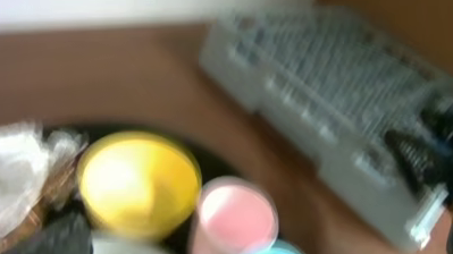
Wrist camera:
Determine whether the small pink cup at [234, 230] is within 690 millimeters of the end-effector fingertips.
Yep
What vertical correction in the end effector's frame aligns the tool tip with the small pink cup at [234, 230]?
Down 197 millimeters
